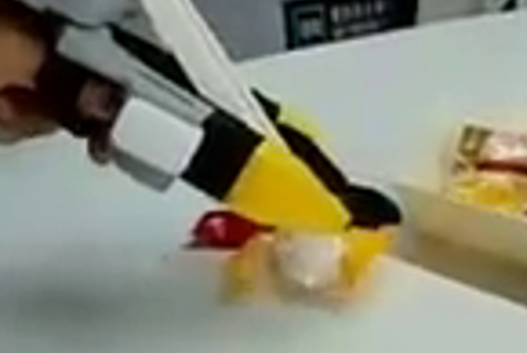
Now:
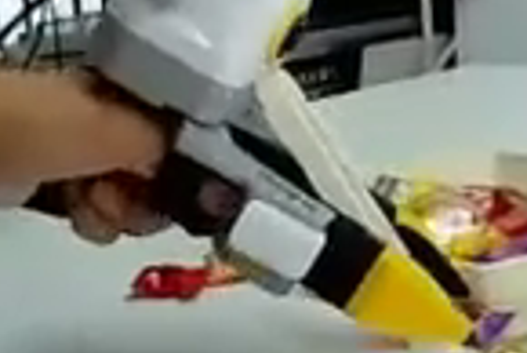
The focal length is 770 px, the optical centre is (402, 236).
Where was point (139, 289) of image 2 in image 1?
[200, 236]
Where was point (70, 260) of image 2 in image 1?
[119, 197]
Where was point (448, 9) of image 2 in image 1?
out of view
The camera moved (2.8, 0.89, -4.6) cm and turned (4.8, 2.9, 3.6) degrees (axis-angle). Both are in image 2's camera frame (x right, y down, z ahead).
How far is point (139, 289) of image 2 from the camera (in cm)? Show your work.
Match in image 1: (200, 236)
Lens distortion: too large to triangulate
Depth ≈ 42.5 cm
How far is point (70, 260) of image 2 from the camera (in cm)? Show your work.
Match in image 1: (119, 197)
Lens distortion: too large to triangulate
Depth ≈ 49.5 cm
